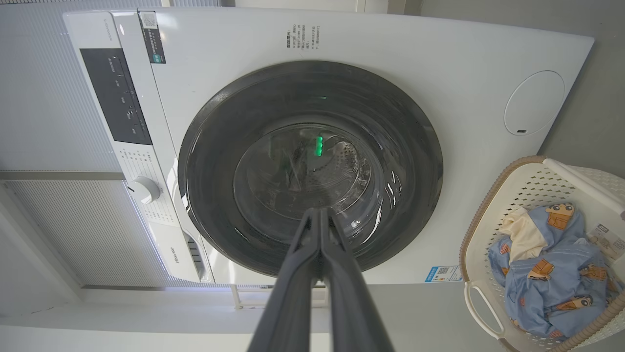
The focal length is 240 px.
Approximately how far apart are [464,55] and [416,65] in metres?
0.07

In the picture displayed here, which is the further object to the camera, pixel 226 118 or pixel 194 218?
pixel 194 218

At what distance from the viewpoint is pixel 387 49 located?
0.32 metres

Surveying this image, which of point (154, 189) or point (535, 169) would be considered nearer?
point (535, 169)

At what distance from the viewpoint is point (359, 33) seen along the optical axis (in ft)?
1.03

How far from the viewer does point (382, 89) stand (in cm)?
31.5

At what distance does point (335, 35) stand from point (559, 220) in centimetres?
43.2

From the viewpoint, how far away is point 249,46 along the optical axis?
320 mm

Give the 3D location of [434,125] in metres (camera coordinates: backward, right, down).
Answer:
(-0.388, 0.197, -0.081)

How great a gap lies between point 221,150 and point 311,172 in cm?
17.2

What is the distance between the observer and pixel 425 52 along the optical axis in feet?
1.07

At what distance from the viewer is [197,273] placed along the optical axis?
0.60m

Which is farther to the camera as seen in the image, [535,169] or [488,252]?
[488,252]

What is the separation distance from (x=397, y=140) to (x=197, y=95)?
0.31 meters

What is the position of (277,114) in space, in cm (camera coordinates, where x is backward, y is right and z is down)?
(-34.7, -5.0, -8.8)

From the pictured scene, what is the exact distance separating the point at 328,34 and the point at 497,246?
460 mm

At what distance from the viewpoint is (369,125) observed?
35.9 cm

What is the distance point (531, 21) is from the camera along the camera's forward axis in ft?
1.46

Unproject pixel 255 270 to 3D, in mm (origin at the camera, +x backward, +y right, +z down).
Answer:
(-531, -126, 211)

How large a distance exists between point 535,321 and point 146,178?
0.68 meters

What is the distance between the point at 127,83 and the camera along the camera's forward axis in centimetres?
34.7
